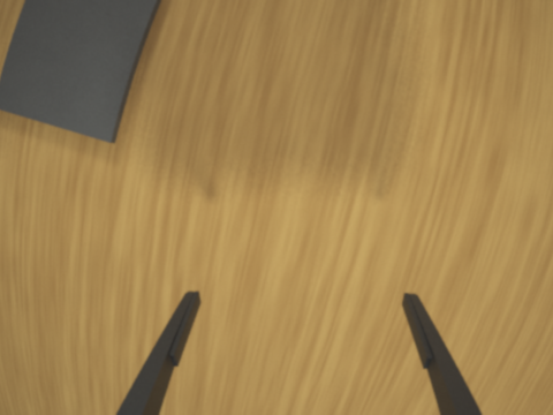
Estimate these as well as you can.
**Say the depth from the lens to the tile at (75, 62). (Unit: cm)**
approximately 13.7 centimeters

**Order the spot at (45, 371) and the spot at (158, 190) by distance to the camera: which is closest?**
the spot at (158, 190)

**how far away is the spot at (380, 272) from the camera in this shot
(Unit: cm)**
approximately 14.7 centimeters

